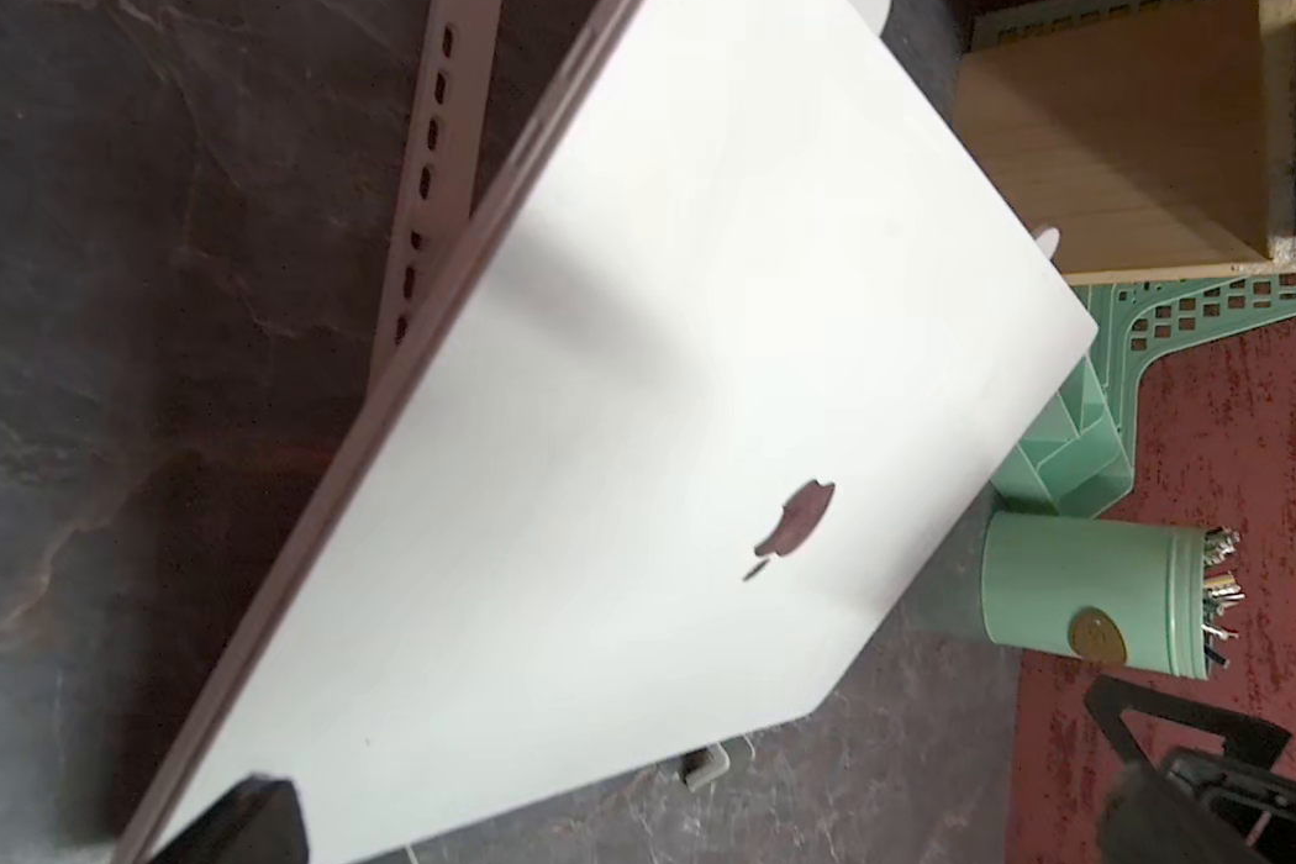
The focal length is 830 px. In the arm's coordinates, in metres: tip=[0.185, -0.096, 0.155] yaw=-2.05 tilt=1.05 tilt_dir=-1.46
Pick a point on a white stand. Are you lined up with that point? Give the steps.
White stand: at (440, 121)
Going straight down, the gripper lands at: (274, 659)
Error right in the picture ≈ 0.078 m
Error up in the picture ≈ 0.116 m
Picture right, in the arm's axes = (cos(yaw), sin(yaw)) = (cos(-2.05), sin(-2.05)) = (-0.461, -0.887)
Picture up, in the arm's axes = (-sin(yaw), cos(yaw)) = (0.887, -0.461)
Move = error right × picture right + error up × picture up = 0.078 × (-0.461, -0.887) + 0.116 × (0.887, -0.461) = (0.067, -0.123) m
Target = tip + move = (0.185, -0.096) + (0.067, -0.123) = (0.252, -0.219) m
Length of the move = √(0.067² + (-0.123)²) = 0.140 m
Lined up (within 0.02 m)? 0.140 ≥ 0.02, so no
